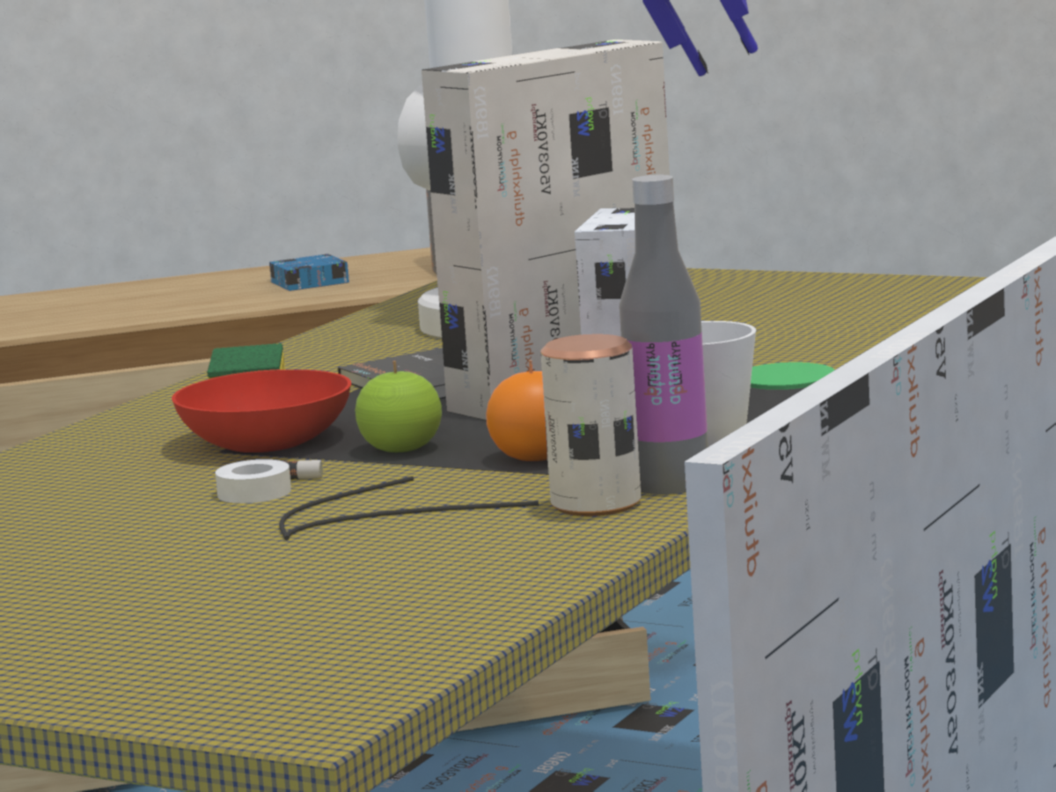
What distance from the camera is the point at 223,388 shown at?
2.247 meters

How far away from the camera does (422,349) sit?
251.6cm

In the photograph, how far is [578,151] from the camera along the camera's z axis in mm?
2238

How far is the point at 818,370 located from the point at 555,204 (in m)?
0.278

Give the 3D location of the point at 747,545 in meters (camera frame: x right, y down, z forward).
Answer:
(0.110, 0.075, 1.331)

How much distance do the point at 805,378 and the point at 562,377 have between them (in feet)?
1.426

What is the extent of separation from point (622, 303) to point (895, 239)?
3.576 metres

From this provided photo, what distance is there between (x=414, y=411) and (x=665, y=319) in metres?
0.266

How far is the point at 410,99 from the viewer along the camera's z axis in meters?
2.551

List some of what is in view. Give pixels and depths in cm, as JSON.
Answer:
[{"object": "bottle", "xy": [663, 342], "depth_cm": 193.5}, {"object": "coaster", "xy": [788, 375], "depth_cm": 229.3}]

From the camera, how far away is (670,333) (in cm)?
193.4

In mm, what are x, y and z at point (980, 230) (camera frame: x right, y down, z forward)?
(936, -343, 5497)

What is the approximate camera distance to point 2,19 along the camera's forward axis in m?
4.890

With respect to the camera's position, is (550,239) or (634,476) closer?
(634,476)

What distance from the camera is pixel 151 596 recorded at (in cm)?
180.0

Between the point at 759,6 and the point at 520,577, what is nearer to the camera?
the point at 520,577

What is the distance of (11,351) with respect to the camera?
3315mm

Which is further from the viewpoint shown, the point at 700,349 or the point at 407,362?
the point at 407,362
